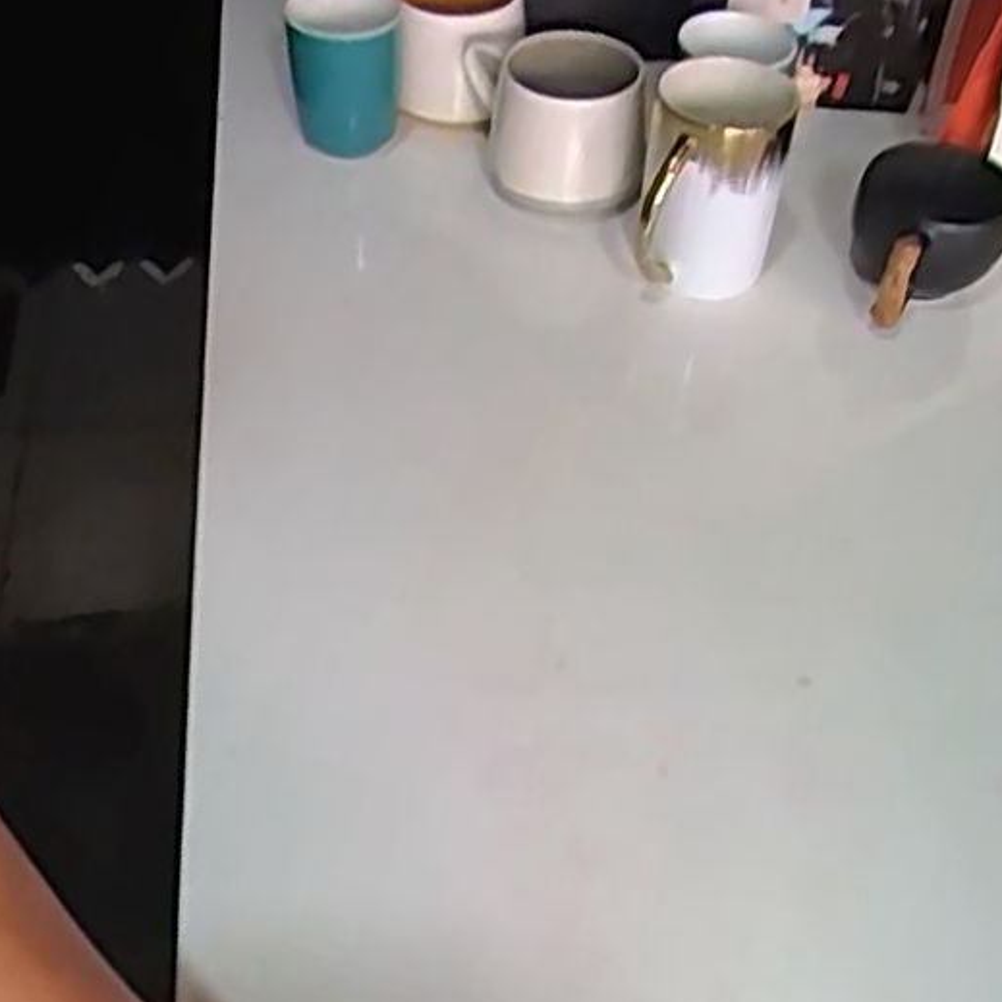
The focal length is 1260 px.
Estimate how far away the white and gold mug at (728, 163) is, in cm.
66.3
